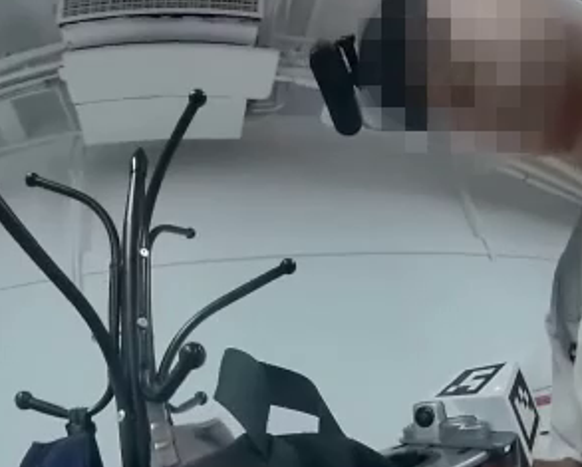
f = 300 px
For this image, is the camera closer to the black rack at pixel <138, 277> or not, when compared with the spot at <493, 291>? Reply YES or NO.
YES.

